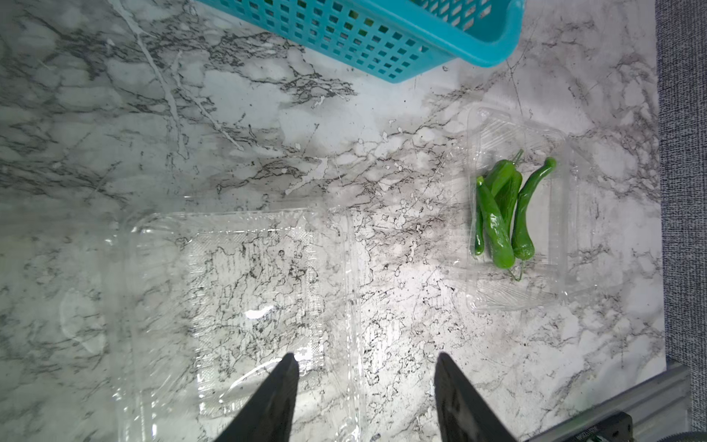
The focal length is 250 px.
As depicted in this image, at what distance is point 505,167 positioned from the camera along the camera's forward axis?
26.8 cm

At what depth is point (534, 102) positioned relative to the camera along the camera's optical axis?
31.1 centimetres

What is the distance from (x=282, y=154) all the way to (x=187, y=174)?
7.0 cm

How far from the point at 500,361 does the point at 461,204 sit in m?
0.181

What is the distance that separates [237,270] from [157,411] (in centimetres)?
10.6

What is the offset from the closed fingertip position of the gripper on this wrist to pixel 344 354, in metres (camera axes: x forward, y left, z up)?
(0.130, 0.014, -0.061)

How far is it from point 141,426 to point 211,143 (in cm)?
19.7

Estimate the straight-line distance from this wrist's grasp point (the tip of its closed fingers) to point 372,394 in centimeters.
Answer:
17.3

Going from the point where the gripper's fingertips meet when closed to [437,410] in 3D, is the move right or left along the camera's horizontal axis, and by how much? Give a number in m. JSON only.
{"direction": "right", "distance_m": 0.020}

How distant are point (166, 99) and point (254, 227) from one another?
105mm

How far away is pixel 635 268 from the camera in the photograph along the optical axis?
0.390 meters

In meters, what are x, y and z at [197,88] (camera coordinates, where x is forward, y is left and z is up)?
(0.184, 0.122, 0.095)

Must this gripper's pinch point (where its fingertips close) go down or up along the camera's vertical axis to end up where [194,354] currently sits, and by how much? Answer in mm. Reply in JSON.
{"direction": "down", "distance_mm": 41}

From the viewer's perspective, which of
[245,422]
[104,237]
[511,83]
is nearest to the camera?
[245,422]

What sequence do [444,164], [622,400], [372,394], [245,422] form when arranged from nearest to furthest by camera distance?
[245,422], [372,394], [444,164], [622,400]

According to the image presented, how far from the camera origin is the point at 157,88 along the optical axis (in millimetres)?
176

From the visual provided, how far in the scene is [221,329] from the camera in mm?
192

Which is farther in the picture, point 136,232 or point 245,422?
point 136,232

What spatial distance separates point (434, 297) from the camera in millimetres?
259

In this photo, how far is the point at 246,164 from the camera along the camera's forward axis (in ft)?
0.646

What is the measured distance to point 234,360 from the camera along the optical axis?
195 millimetres

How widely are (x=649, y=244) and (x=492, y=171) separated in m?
0.365

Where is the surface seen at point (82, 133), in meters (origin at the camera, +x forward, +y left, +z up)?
(0.163, 0.183, 0.056)

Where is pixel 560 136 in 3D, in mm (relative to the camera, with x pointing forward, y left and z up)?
(329, -267, 111)

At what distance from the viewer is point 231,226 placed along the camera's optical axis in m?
0.194

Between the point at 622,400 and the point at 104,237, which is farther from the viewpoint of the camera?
the point at 622,400
